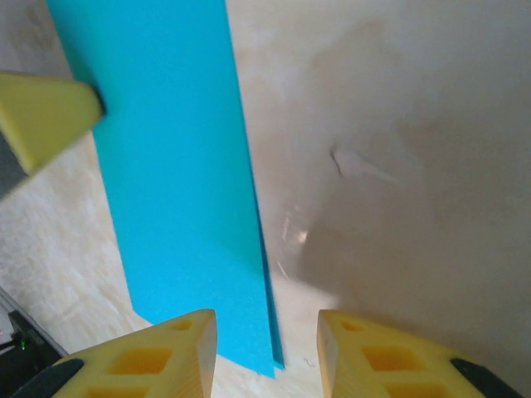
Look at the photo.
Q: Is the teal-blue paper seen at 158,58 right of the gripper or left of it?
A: left
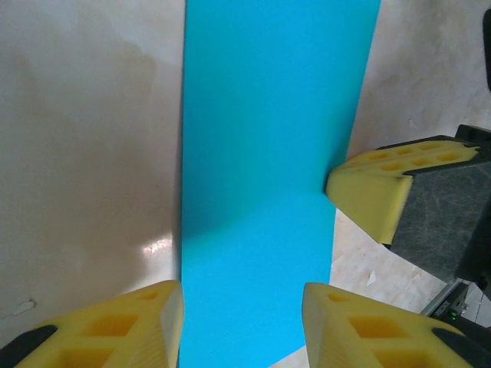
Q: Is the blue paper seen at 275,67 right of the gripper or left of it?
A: right
